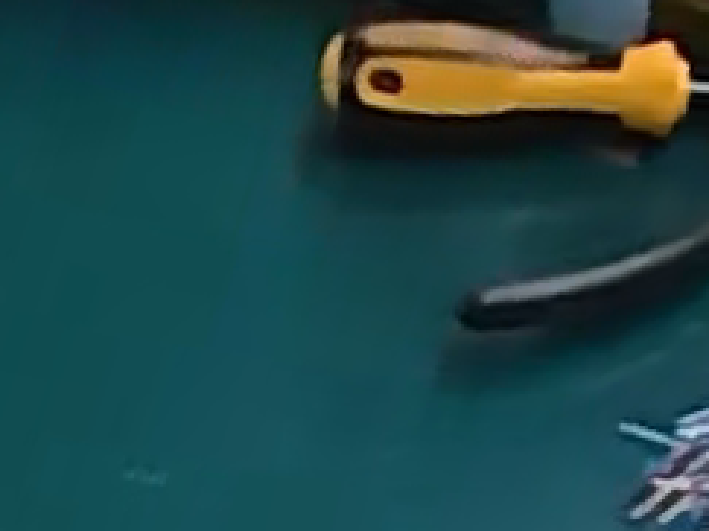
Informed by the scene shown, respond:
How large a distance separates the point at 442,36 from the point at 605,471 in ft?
0.425

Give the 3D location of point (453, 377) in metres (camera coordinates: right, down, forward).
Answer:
(0.021, 0.024, 0.443)

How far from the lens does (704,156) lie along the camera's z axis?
485 mm

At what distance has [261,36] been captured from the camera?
53.3cm

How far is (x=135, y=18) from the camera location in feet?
1.821

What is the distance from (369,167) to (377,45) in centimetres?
3.0

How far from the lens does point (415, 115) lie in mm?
495

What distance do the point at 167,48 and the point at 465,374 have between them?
149 mm

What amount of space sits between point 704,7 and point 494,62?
57 mm

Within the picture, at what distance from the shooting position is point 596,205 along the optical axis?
492 mm

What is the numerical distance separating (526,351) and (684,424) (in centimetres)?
4.4

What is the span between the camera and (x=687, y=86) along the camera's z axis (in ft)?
1.602

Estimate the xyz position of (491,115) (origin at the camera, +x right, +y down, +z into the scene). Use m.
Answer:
(0.033, -0.036, 0.491)

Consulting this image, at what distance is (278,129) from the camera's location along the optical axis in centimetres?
51.4

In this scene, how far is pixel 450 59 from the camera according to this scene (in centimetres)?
48.8

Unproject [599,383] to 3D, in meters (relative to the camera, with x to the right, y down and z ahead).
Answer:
(0.052, 0.025, 0.438)

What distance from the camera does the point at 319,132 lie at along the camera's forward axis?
504 millimetres

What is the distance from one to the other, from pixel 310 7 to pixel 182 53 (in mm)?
35
